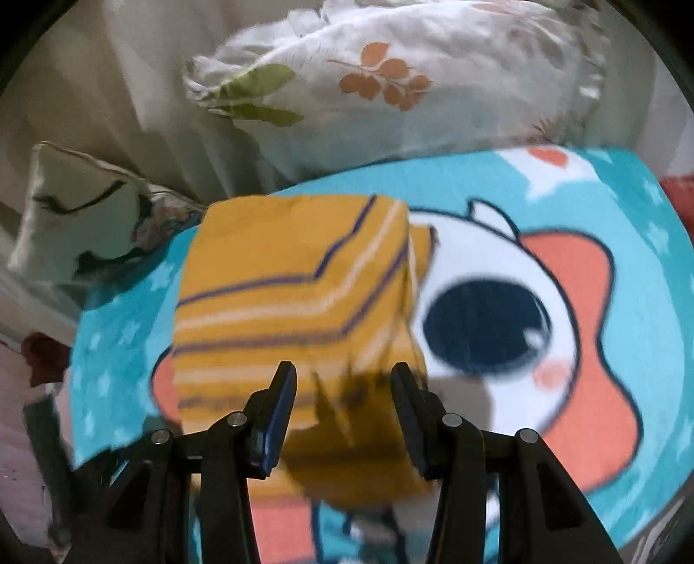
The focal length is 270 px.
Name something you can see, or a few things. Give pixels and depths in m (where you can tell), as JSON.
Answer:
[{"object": "rug", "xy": [629, 346]}, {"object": "striped garment", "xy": [294, 286], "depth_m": 0.180}, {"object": "smaller floral cushion", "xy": [86, 212]}]

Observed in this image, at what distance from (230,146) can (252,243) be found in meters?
0.197

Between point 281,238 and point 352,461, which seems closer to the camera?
point 352,461

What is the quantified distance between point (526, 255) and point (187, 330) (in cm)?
29.8

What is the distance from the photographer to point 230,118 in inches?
8.57

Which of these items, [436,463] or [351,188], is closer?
[436,463]

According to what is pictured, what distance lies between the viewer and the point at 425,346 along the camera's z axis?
19.7cm

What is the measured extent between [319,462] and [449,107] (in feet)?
1.081

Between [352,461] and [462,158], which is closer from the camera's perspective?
[352,461]

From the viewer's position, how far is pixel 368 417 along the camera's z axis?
0.149 m

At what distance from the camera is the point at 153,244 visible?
33.9cm

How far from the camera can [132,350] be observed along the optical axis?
0.960 feet

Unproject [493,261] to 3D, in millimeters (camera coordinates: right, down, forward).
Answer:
(133, -31, 208)

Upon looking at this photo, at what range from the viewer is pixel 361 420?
0.149 metres

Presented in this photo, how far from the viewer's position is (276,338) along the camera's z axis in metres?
0.175

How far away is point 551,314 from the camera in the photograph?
0.174 meters

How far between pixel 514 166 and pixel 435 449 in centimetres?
31.7

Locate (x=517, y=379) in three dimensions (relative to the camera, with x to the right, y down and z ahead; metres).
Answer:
(0.133, 0.063, 0.165)
